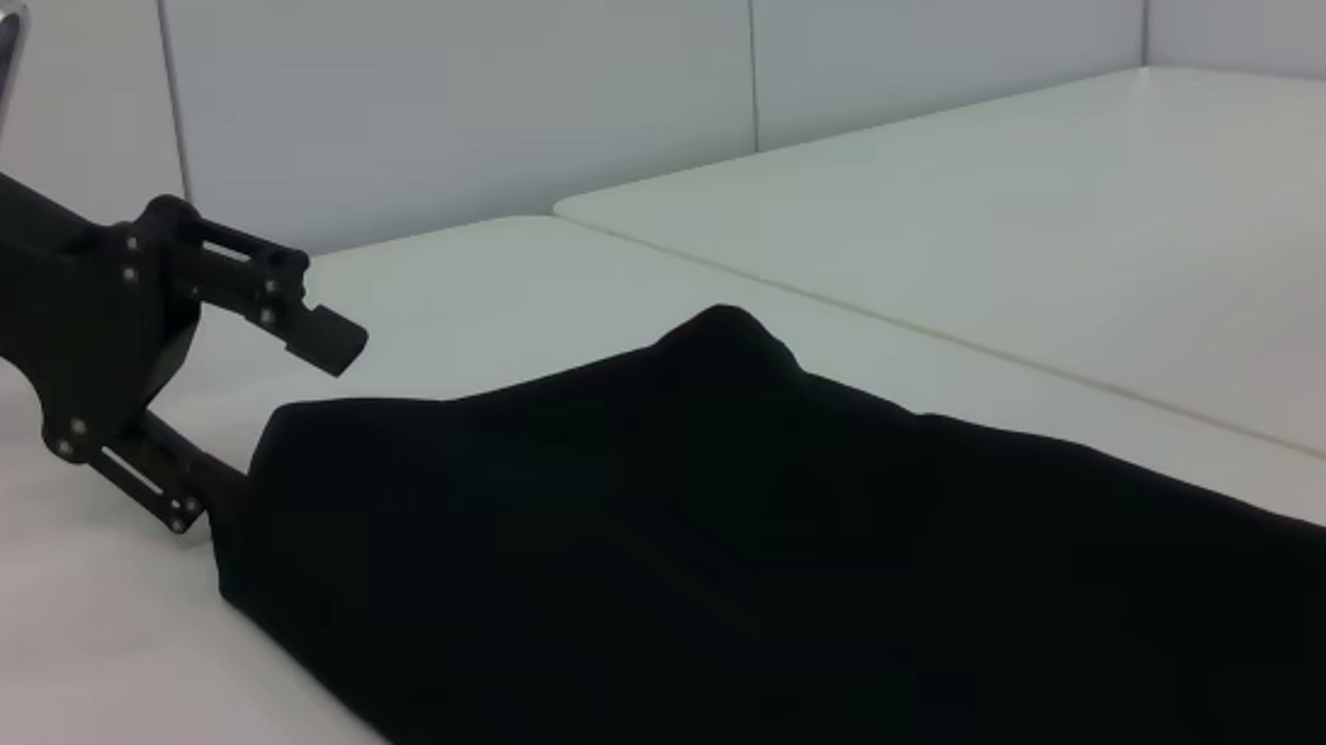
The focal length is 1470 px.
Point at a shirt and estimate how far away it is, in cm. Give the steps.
Position in the image: (800, 554)
Edges: (219, 525), (1317, 525)
Size in pixels = 1317 - 219 = 1098 px
True size ~ 32.6 cm
Depth = focal length * true size / size in pixels = 1470 * 32.6 / 1098 = 43.6 cm
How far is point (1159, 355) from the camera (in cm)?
57.7
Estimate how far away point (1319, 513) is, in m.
0.44
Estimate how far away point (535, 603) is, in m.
0.41
